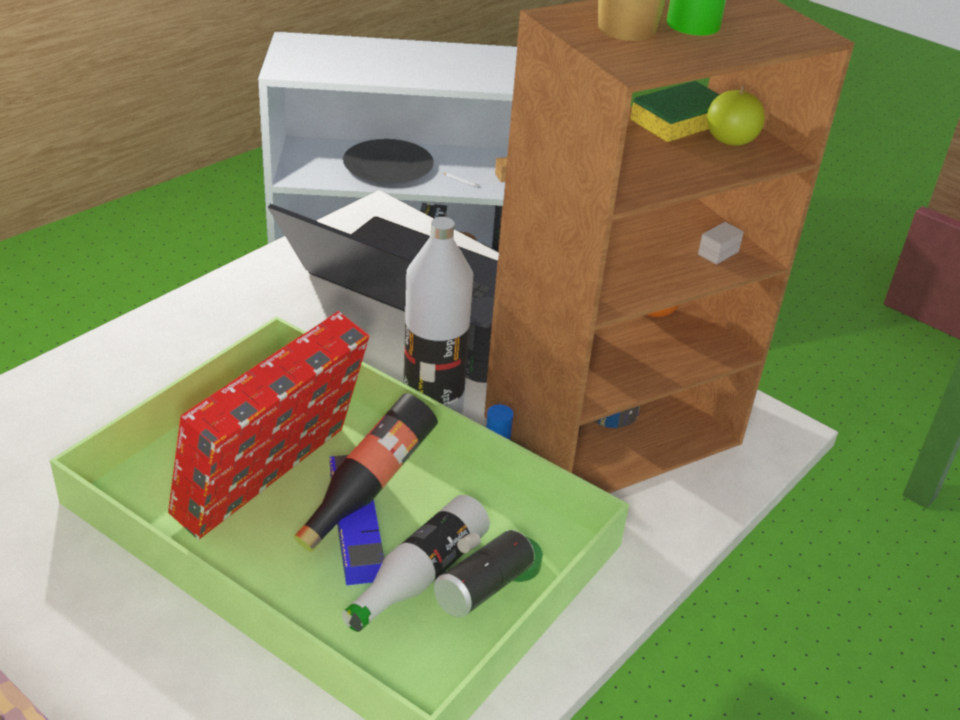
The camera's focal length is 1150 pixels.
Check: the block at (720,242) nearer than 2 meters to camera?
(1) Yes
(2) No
1
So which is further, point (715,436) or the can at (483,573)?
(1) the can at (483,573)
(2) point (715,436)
2
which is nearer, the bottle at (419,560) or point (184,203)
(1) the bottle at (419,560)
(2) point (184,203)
1
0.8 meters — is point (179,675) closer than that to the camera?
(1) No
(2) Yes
1
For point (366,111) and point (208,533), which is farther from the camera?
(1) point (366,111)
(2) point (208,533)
1
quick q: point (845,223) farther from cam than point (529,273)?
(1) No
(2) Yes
2
